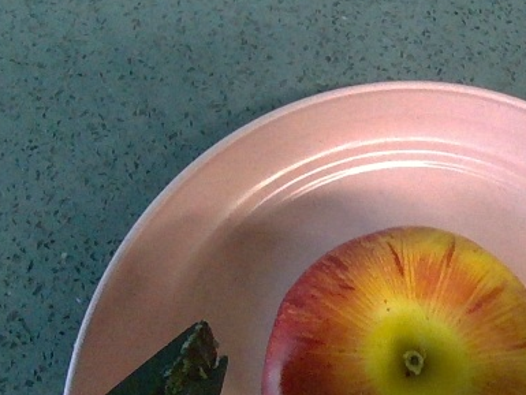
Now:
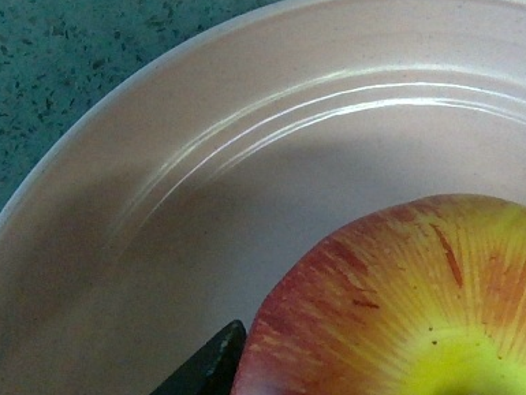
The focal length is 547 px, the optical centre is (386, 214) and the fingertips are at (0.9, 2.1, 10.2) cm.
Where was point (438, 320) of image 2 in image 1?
[389, 296]
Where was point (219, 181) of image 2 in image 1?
[265, 220]
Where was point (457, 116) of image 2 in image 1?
[439, 174]
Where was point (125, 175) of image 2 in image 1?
[201, 217]
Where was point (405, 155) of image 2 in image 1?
[400, 201]
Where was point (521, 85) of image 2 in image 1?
[485, 152]
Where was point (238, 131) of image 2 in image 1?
[278, 186]
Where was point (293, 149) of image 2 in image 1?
[318, 198]
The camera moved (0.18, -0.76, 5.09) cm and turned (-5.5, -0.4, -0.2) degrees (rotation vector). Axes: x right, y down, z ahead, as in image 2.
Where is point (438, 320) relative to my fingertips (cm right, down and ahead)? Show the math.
Match in image 1: (389, 296)
Lens distortion: small
With the camera's turn undone = (389, 296) rotated by (5.5, 0.4, 0.2) degrees = (393, 243)
Parallax in y = 243 - 320 = -77 px
Pixels from centre = 243 - 214 = 29 px
Depth = (focal length * move down - pixels from centre * move ahead) / parallax = (547 * (-0.76) - 29 * 5.09) / (-77) = (-415.72 - 147.61) / (-77) = -563.33 / (-77) = 7.3 cm
Right of the camera = (x - centre x) * depth / focal length = (438 - 386) * 7.3 / 547 = 0.7 cm
Down from the camera = (y - centre y) * depth / focal length = (320 - 214) * 7.3 / 547 = 1.4 cm
Offset = (right, down, depth) - fingertips = (0.7, 1.4, 7.3) - (0.9, 2.1, 10.2) = (-0.2, -0.7, -2.9) cm
Between the fingers? no
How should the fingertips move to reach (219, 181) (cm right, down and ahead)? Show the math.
Match in image 1: (265, 220)
Lens distortion: small
With the camera's turn undone = (265, 220) rotated by (5.5, 0.4, 0.2) degrees = (269, 167)
Parallax in x = 269 - 219 = 50 px
Pixels from centre = 269 - 386 = -117 px
Depth = (focal length * move right - pixels from centre * move ahead) / parallax = (547 * 0.18 - (-117) * 5.09) / 50 = (98.46 - (-595.53)) / 50 = 693.99 / 50 = 13.9 cm
Right of the camera = (x - centre x) * depth / focal length = (219 - 386) * 13.9 / 547 = -4.2 cm
Down from the camera = (y - centre y) * depth / focal length = (181 - 214) * 13.9 / 547 = -0.8 cm
Offset = (right, down, depth) - fingertips = (-4.2, -0.8, 13.9) - (0.9, 2.1, 10.2) = (-5.1, -2.9, 3.7) cm
Between the fingers? no
